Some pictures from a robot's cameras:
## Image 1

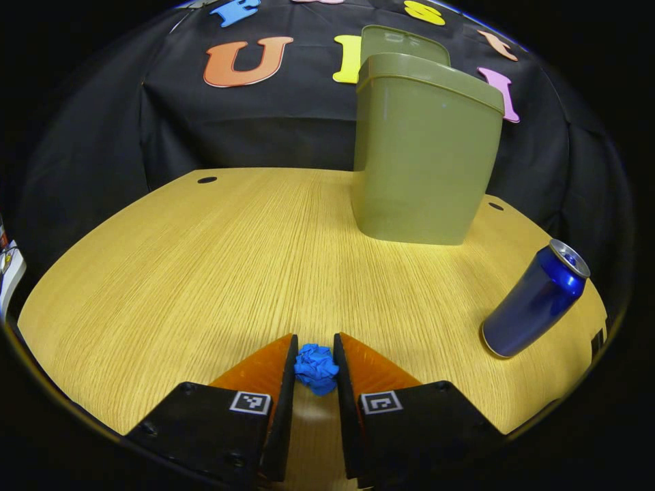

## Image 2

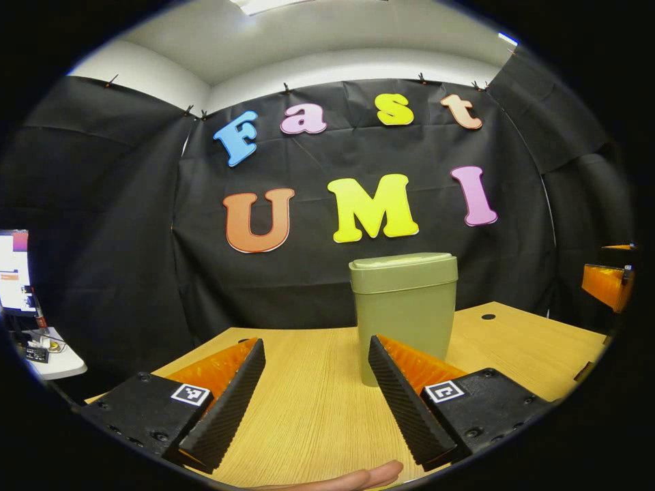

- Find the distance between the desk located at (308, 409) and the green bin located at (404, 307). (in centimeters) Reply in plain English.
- Taking depth into account, the desk located at (308, 409) and the green bin located at (404, 307) are 26.5 centimeters apart.
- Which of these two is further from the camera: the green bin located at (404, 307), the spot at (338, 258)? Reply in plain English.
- Out of the green bin located at (404, 307) and the spot at (338, 258), the one further from the camera is the spot at (338, 258).
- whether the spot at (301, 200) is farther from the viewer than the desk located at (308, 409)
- yes
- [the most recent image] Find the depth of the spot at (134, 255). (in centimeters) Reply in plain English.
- The picture puts the spot at (134, 255) at a depth of 56.8 centimeters.
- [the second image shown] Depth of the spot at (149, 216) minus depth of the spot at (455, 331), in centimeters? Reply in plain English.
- From the viewpoint, the spot at (149, 216) is farther than the spot at (455, 331) by approximately 15.2 centimeters.
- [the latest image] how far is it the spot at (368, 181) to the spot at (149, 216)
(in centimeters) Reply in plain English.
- As the crow flies, the spot at (368, 181) to the spot at (149, 216) is 89.9 centimeters.
